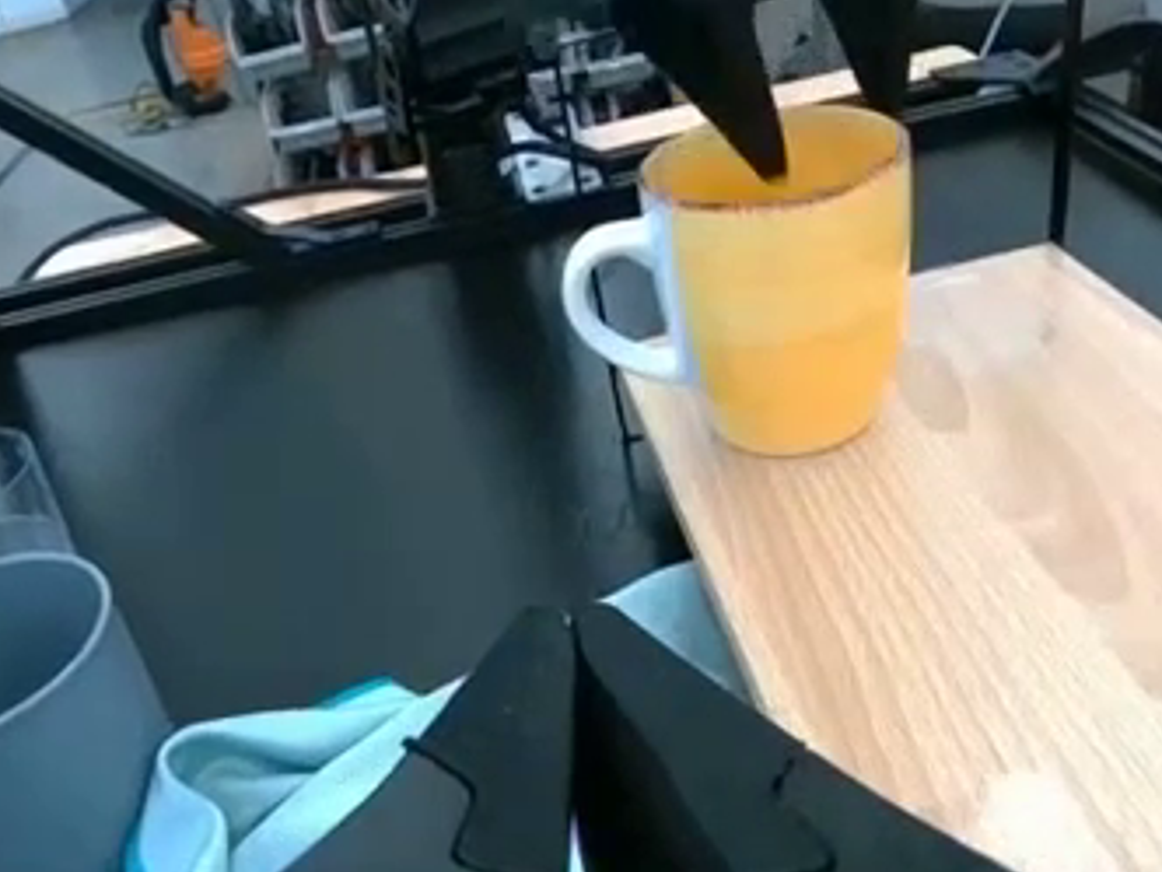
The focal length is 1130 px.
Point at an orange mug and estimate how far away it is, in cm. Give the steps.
Location: (771, 257)
Edge pixels: (566, 268), (905, 284)
Size in the image = sqrt((905 - 566)**2 + (284 - 268)**2) = 339 px
Physical size ~ 11.1 cm
Distance from the camera = focal length * physical size / size in the image = 1130 * 11.1 / 339 = 37.0 cm
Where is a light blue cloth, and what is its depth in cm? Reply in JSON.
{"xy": [274, 772], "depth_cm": 36.4}
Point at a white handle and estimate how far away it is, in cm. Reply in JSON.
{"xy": [614, 239], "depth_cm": 38.5}
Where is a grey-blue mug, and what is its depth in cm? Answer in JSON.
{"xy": [8, 814], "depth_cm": 32.0}
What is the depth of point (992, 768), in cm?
28.3
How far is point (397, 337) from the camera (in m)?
0.644
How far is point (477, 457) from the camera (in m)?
0.524
